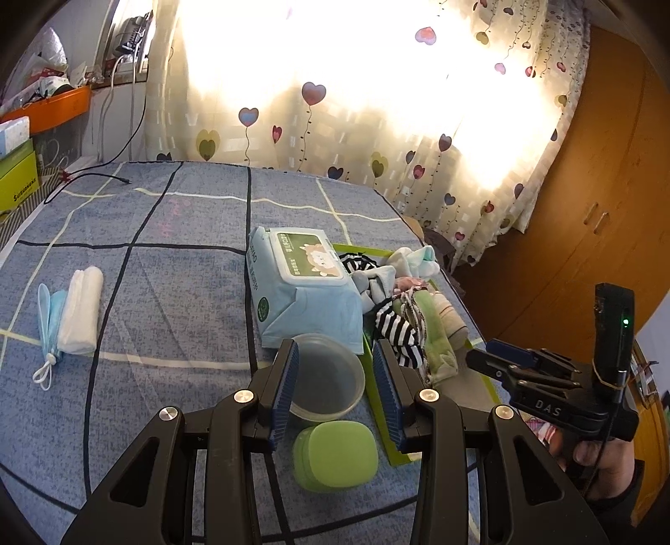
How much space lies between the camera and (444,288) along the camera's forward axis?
0.41 m

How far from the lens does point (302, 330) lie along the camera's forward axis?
0.709 feet

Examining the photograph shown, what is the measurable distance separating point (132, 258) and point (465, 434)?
1.160 feet

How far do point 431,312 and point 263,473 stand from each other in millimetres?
236

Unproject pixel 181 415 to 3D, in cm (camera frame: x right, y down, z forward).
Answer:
(-4.8, 4.3, 6.4)

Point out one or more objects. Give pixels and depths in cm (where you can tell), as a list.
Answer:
- blue face mask (50, 323)
- bed (176, 234): 30.3 cm
- green lidded box (335, 455): 13.6 cm
- black cable (101, 174)
- rolled white cloth (82, 310)

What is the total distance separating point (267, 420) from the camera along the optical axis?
0.230 ft

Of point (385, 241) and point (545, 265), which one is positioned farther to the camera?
point (545, 265)

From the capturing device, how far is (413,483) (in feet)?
0.57

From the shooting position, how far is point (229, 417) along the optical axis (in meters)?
0.07

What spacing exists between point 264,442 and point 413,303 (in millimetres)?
231

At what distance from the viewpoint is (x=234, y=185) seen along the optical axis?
1.475 ft

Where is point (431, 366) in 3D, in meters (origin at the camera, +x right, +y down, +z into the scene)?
(0.103, 0.089, 0.246)

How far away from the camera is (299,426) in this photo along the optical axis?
18.0cm

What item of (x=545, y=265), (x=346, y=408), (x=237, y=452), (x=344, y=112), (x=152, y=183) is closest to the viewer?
(x=237, y=452)

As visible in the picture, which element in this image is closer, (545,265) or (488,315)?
(545,265)

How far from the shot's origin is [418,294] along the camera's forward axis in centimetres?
28.1

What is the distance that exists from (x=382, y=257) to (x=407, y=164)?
0.45m
